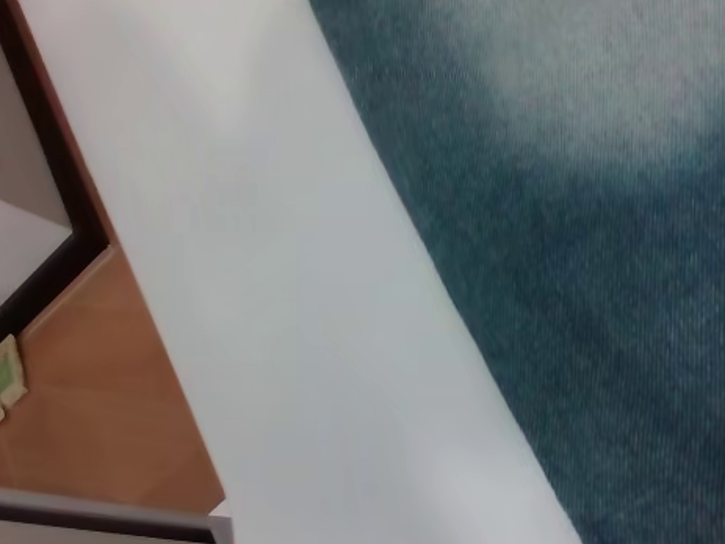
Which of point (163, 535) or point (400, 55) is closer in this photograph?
point (400, 55)

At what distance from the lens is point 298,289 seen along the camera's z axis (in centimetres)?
29.4

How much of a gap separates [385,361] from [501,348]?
0.120 feet

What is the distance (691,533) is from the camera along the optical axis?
20.5 cm

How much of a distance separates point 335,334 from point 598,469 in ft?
0.299

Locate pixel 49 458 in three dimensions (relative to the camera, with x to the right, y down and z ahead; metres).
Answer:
(-0.489, 0.293, 1.525)

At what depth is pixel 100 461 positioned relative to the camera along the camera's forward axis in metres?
1.458

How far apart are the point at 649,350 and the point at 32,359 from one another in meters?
1.530

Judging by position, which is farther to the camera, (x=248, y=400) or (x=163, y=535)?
(x=163, y=535)

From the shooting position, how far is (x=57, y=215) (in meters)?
1.578

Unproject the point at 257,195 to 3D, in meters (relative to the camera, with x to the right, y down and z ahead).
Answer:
(-0.034, -0.025, 0.316)

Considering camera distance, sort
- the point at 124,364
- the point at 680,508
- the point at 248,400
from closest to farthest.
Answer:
the point at 680,508 → the point at 248,400 → the point at 124,364

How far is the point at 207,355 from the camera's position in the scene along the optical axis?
1.007ft

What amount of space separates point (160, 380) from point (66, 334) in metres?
0.247

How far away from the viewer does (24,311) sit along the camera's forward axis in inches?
64.80

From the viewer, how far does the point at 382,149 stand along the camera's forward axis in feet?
0.951

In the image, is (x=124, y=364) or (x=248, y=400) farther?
(x=124, y=364)

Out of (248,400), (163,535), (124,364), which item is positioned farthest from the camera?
(124,364)

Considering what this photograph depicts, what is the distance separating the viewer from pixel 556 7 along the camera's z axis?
10.72 inches

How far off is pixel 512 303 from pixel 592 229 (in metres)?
0.028

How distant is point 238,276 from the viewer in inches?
12.20

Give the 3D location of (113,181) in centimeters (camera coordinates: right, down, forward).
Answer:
(-9.1, -3.3, 36.1)

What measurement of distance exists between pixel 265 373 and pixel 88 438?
4.200 feet
